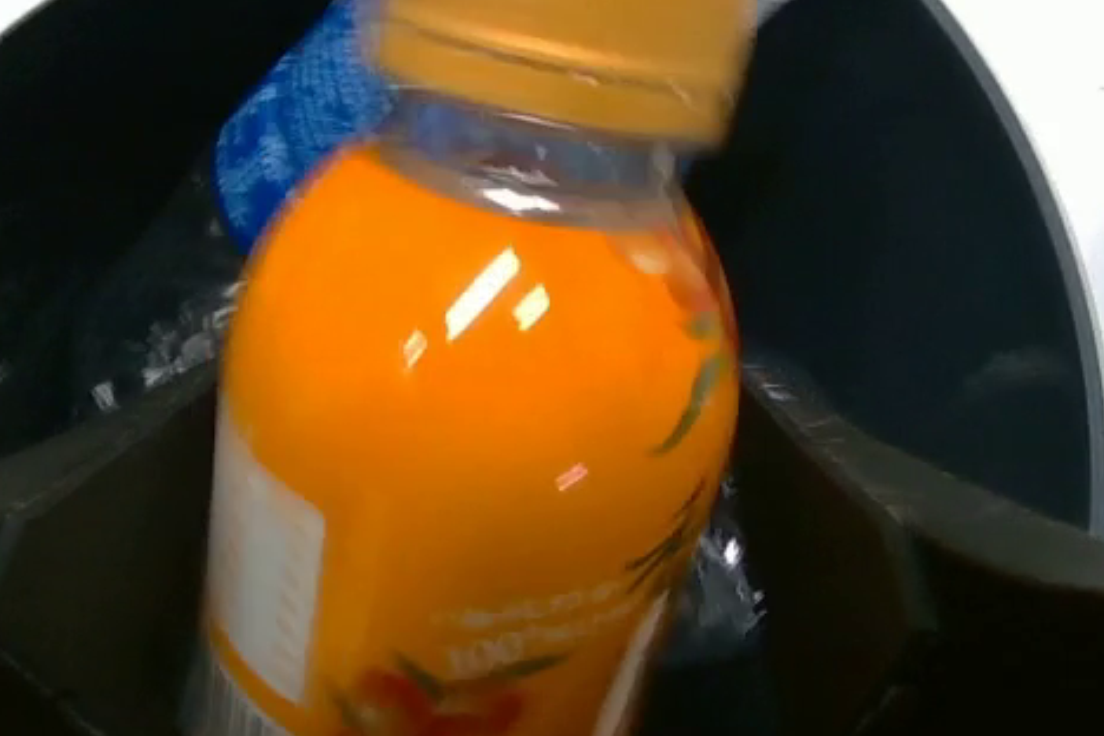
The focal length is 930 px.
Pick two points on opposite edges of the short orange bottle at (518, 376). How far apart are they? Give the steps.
Actual size ≈ 6.3 cm
Edge pixels: (227, 350), (737, 396)
Size in pixels = sqrt((737 - 227)^2 + (396 - 350)^2) = 512 px
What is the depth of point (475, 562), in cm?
10.2
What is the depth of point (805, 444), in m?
0.110
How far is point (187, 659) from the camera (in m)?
0.127
